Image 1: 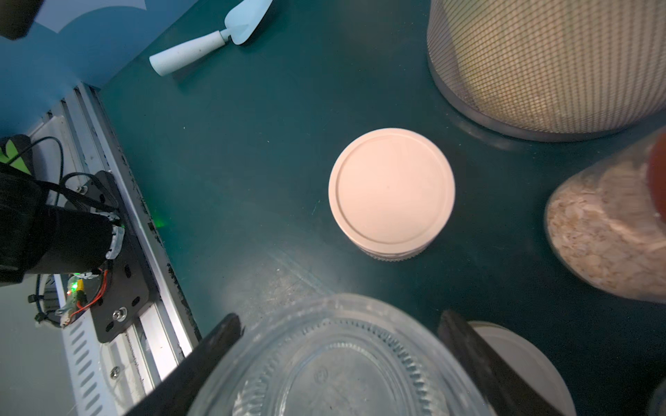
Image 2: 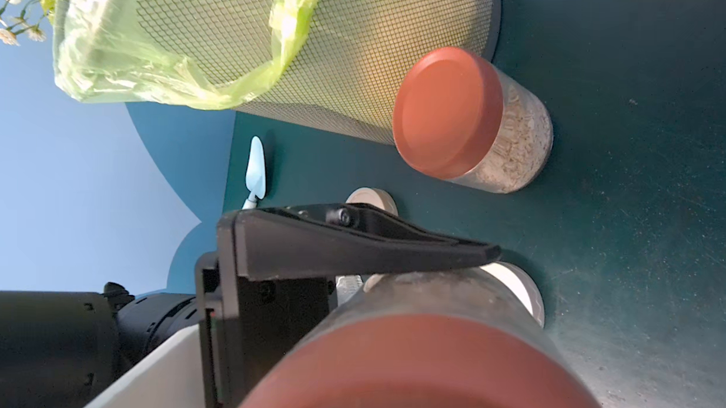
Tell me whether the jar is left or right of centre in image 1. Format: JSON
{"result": "right"}
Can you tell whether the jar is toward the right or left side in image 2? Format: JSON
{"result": "right"}
